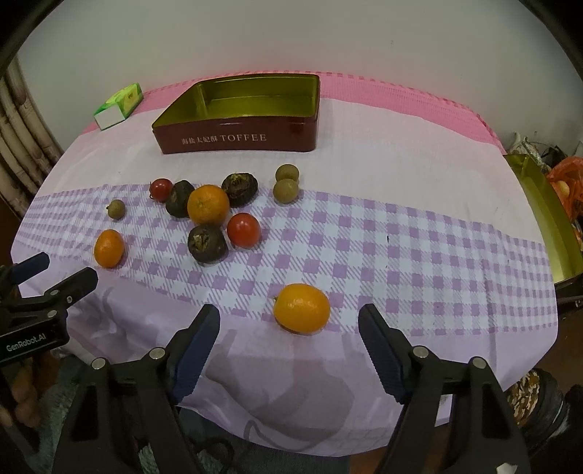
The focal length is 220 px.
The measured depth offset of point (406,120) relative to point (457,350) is 17cm.
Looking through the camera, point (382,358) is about 8cm away.
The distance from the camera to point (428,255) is 20cm.
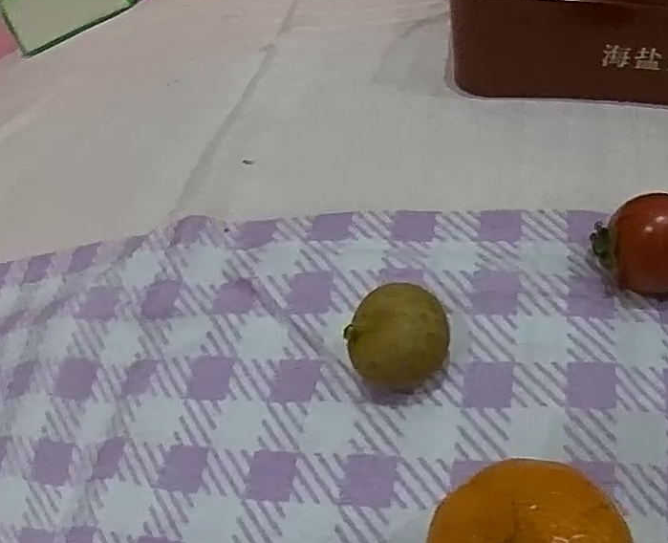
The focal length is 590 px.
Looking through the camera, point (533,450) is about 13cm away.
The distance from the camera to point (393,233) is 18cm.
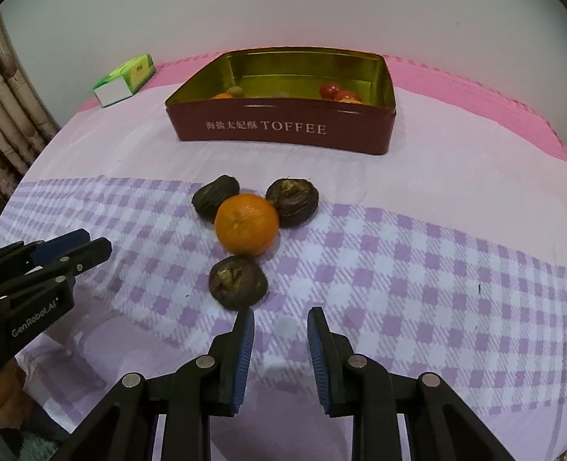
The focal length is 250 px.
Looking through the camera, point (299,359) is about 13cm away.
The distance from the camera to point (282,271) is 17cm.
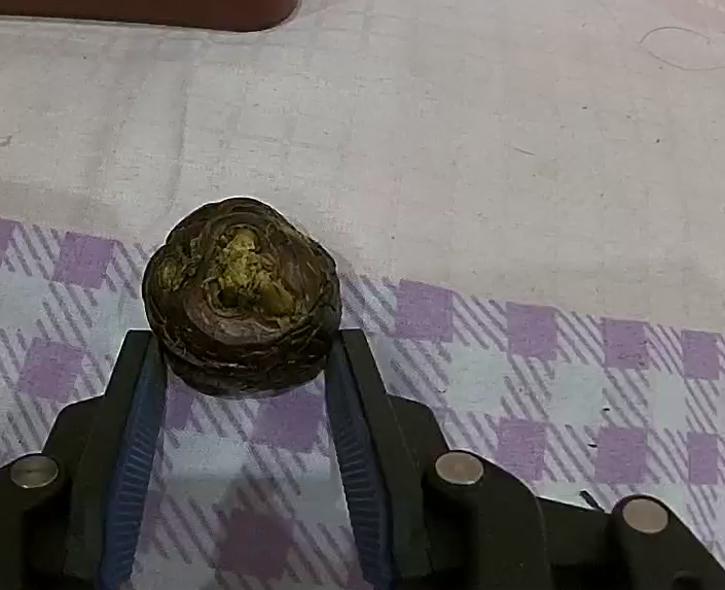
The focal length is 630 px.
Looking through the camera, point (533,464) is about 13cm away.
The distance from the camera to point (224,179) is 14cm.
